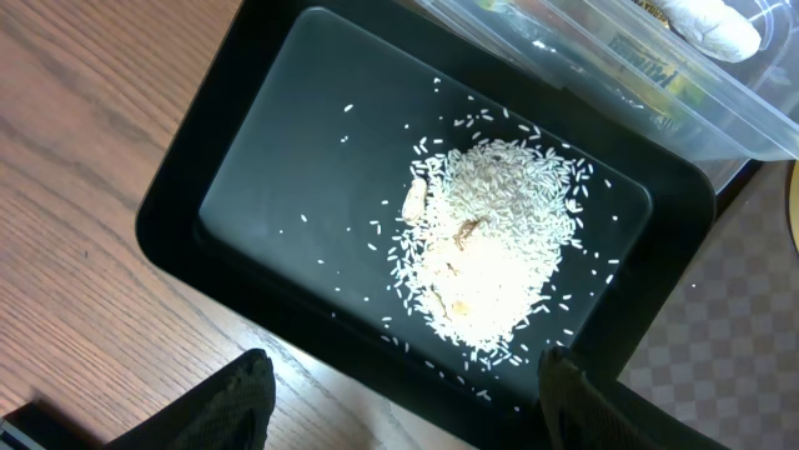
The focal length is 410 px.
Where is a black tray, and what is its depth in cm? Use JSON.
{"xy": [222, 233], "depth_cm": 25.9}
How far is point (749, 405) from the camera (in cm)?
25.0
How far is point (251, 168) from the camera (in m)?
0.255
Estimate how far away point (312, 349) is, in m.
0.223
